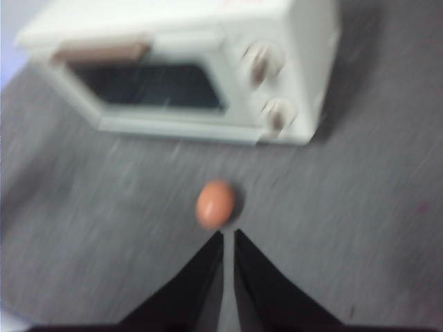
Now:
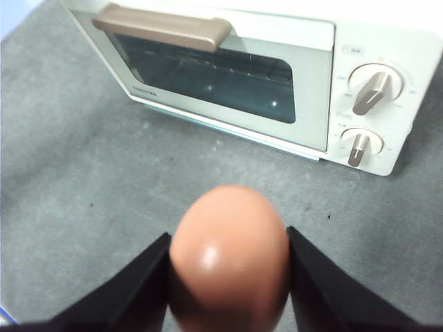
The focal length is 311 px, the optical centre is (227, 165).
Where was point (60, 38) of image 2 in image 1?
[40, 88]
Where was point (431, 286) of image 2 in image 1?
[363, 222]
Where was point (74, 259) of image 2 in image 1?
[61, 265]
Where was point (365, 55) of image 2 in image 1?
[247, 34]
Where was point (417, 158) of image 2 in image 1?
[342, 124]
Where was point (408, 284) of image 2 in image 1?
[344, 225]
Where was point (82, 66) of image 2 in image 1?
[60, 106]
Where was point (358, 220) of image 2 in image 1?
[298, 182]
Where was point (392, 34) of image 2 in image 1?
[256, 13]
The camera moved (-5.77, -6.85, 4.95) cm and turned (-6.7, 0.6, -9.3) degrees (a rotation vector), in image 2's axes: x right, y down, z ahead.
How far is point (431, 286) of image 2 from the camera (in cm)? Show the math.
In image 1: (363, 222)
Lens distortion: small
Corrected for the turn = (363, 222) rotated by (6.7, -0.6, 9.3) degrees = (349, 205)
Shift in x = 349 − 431 = -82 px
Pixels from centre = 349 − 227 = 122 px
Depth = (focal length × move right − pixels from centre × move ahead) / shift = (311 × (-5.77) − 122 × 4.95) / (-82) = (-1794.47 − 603.9) / (-82) = -2398.37 / (-82) = 29.2 cm
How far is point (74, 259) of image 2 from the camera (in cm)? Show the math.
In image 1: (61, 265)
Lens distortion: small
Corrected for the turn = (61, 265) rotated by (6.7, -0.6, 9.3) degrees = (50, 199)
Shift in y = 199 − 259 = -60 px
Pixels from centre = 199 − 165 = 34 px
Depth = (focal length × move down − pixels from centre × move ahead) / shift = (311 × (-6.85) − 34 × 4.95) / (-60) = (-2130.35 − 168.3) / (-60) = -2298.65 / (-60) = 38.3 cm
